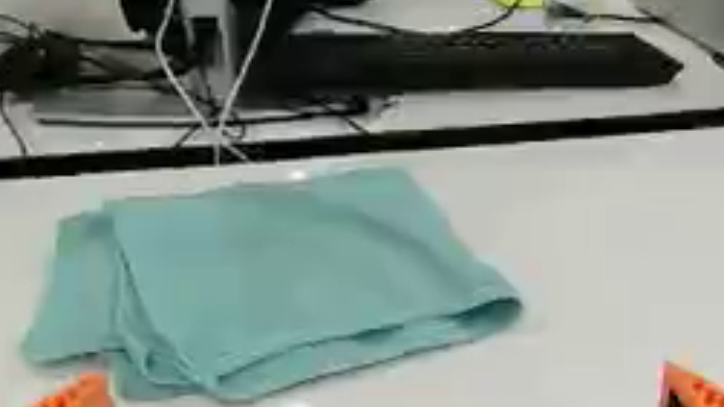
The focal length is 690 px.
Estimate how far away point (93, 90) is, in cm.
66.1
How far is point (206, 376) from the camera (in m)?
0.368
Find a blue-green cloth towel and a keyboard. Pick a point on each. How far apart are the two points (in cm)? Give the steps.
Blue-green cloth towel: pixel (232, 295), depth ~ 41.5 cm
Keyboard: pixel (310, 64), depth ~ 66.4 cm
Gap across the image ~ 20.1 cm
Depth gap = 66.4 - 41.5 = 24.9 cm
Distance = sqrt(gap across the image**2 + depth gap**2) = sqrt(20.1**2 + 24.9**2) = 32.0 cm
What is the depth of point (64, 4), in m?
0.711
